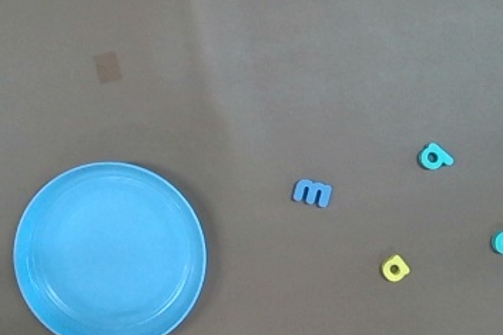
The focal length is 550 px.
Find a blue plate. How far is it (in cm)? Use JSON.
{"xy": [110, 247], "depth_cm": 58.5}
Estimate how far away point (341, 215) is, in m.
0.585
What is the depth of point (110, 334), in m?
0.584
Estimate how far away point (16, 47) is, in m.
0.573
